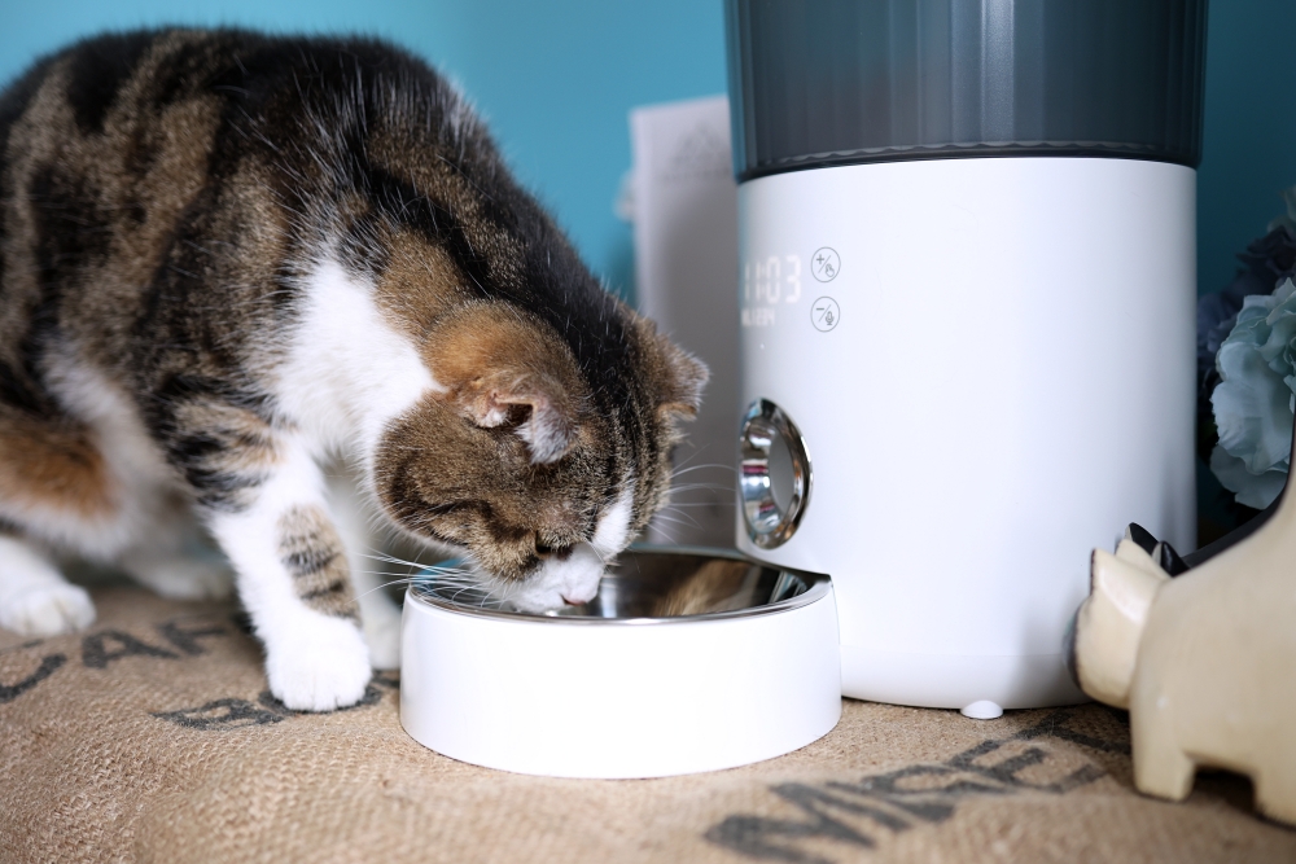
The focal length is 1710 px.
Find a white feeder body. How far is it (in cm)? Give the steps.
Position in the image: (971, 398)
Opposite edges: (955, 705), (986, 161)
Size in pixels = √((986 - 955)² + (705 - 161)²) = 545 px
Real size ≈ 19.3 cm
Depth = focal length · real size / size in pixels = 1710 · 19.3 / 545 = 60.6 cm
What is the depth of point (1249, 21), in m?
0.717
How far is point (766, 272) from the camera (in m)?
0.647
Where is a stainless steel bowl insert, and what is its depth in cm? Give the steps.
Position in the image: (653, 590)
Opposite edges: (412, 597), (824, 582)
Size in pixels = √((824 - 412)² + (597 - 582)²) = 412 px
Real size ≈ 17.1 cm
Depth = focal length · real size / size in pixels = 1710 · 17.1 / 412 = 71.0 cm
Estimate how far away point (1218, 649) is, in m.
0.516
